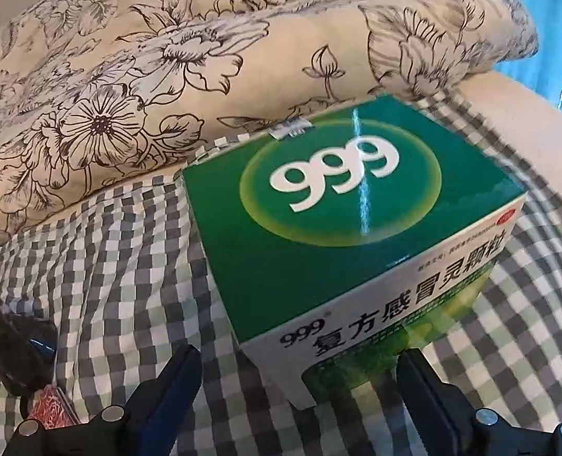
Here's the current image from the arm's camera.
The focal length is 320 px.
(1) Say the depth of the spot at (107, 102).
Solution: 24.4 cm.
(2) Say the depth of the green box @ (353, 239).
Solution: 7.1 cm.
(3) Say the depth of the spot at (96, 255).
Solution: 20.1 cm.
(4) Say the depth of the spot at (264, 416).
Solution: 11.6 cm.
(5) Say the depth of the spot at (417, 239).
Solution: 6.7 cm.
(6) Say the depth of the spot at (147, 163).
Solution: 26.4 cm.
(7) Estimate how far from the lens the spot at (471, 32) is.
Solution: 24.7 cm.
